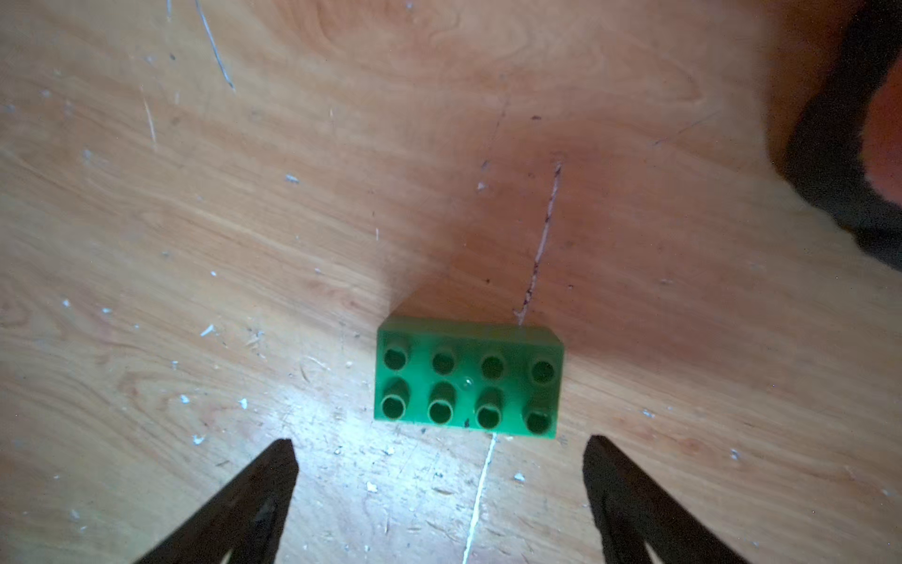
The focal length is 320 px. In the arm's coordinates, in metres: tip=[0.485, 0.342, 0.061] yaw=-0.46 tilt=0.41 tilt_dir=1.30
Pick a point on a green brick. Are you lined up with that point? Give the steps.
Green brick: pixel (474, 377)
Where the gripper would land: (447, 432)
Gap right in the image ≈ 0.009 m
Gap up in the image ≈ 0.019 m
Image right, in the arm's axes = (cos(yaw), sin(yaw)) = (cos(-0.46), sin(-0.46)) = (0.896, -0.444)
Image up, in the arm's axes = (-sin(yaw), cos(yaw)) = (0.444, 0.896)
Move = gap right * image right + gap up * image up = 0.009 * (0.896, -0.444) + 0.019 * (0.444, 0.896) = (0.017, 0.013) m
New position = tip + move = (0.485, 0.342) + (0.017, 0.013) = (0.502, 0.355) m
Length of the move = sqrt(0.017^2 + 0.013^2) = 0.021 m
Lined up (within 0.02 m)? 0.021 >= 0.02, so no
